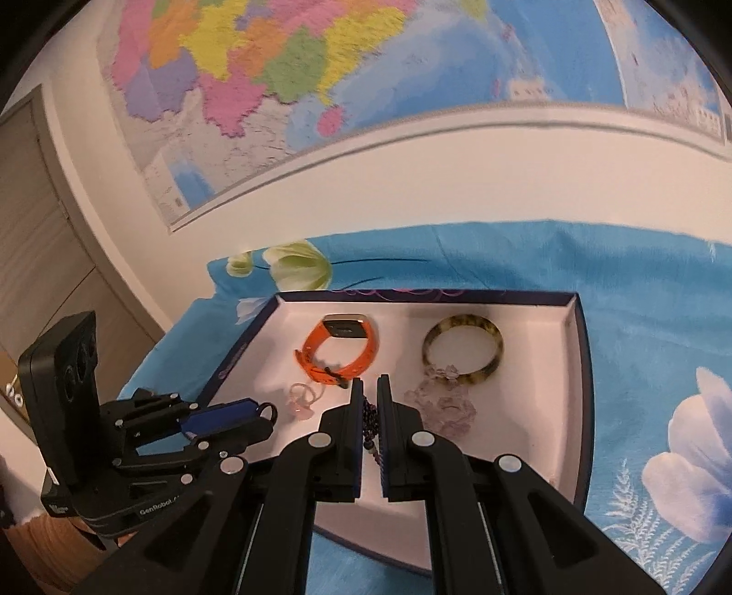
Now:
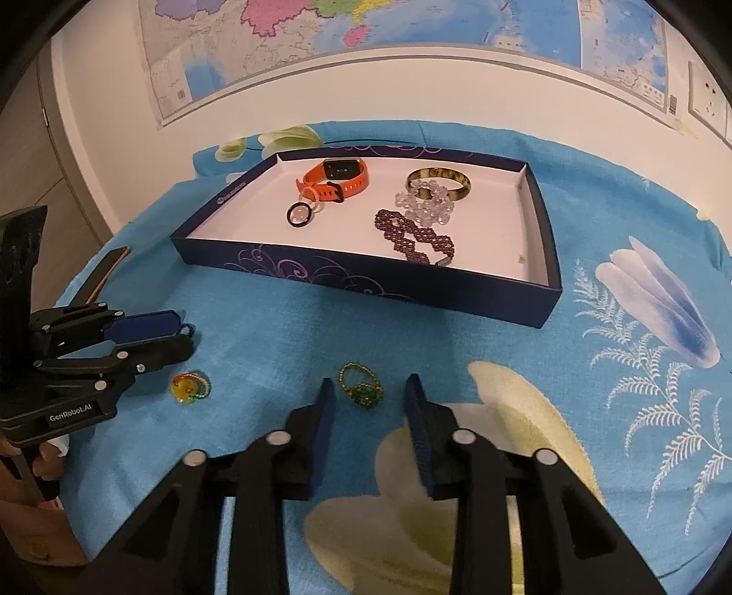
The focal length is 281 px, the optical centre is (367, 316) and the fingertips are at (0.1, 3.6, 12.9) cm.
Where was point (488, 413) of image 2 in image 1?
out of view
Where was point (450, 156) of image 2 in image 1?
[476, 297]
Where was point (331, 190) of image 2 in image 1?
[332, 378]
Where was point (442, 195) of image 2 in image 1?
[463, 387]
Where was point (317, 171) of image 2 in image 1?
[318, 333]
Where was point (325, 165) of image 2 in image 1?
[326, 325]
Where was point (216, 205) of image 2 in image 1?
[219, 381]
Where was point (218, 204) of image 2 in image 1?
[220, 379]
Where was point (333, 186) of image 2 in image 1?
[333, 376]
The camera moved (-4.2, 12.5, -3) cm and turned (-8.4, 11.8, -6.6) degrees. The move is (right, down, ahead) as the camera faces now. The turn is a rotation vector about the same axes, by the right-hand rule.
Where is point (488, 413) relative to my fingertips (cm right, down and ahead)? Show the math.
In image 1: out of view, so can't triangulate
Depth by eye ≈ 11.3 cm
Right of the camera ≈ 5.5 cm
Down from the camera ≈ 4.4 cm
Offset = (right, down, depth) - fingertips = (5.5, 4.4, 11.3) - (0.1, 3.6, 12.9) = (5.4, 0.8, -1.6) cm
Between the fingers? no
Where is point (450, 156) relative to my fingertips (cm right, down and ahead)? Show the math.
In image 1: (476, 297)
Lens distortion: too large to triangulate
Depth by eye ≈ 24.2 cm
Right of the camera ≈ 8.4 cm
Down from the camera ≈ -16.2 cm
Offset = (right, down, depth) - fingertips = (8.4, -16.2, 24.2) - (0.1, 3.6, 12.9) = (8.3, -19.8, 11.3) cm
Between the fingers? no
